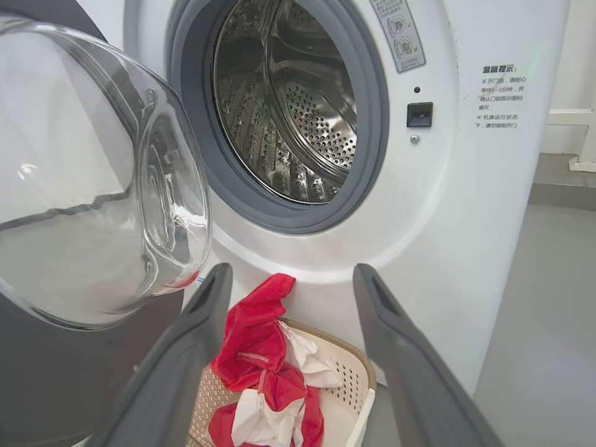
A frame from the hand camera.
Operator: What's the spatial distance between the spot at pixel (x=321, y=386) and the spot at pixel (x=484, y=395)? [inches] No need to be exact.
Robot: 11 in
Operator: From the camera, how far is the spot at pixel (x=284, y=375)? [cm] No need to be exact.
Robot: 49 cm
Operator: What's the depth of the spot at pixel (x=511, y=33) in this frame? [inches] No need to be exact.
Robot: 9 in
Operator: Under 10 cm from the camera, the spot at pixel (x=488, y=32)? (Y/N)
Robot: N
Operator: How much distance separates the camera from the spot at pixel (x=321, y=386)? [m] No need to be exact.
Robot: 0.52 m
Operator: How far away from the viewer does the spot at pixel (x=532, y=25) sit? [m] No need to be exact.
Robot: 0.22 m
